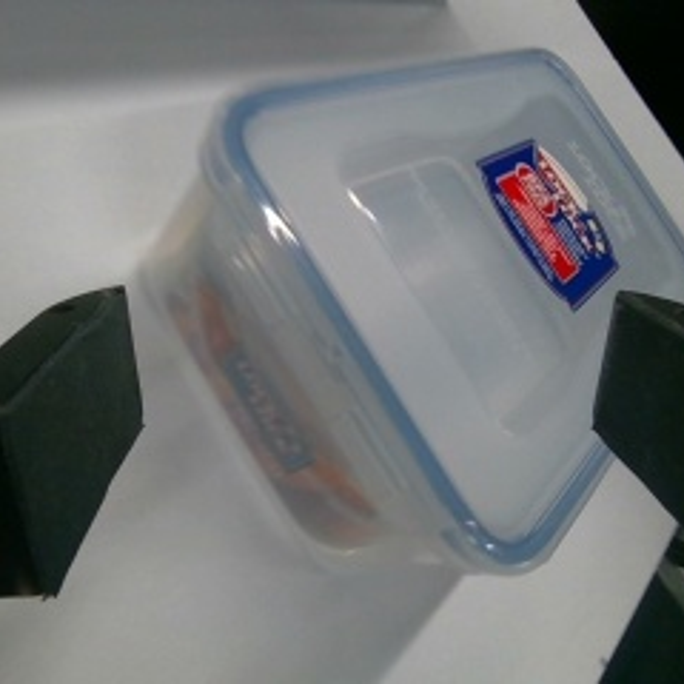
The width across the container near <423, 220> works out to 0.120 m.
The distance between the camera and the container near <423, 220> comes out to 0.151 m.
